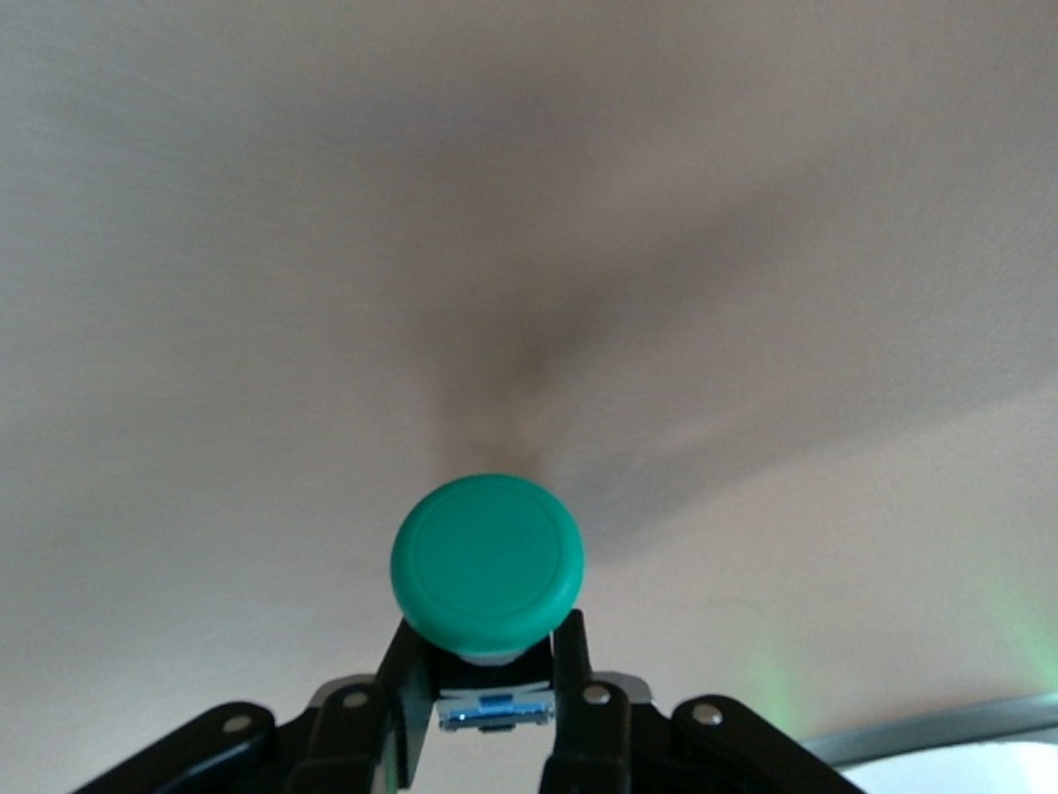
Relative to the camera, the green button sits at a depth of 12cm.
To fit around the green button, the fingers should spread 4cm.
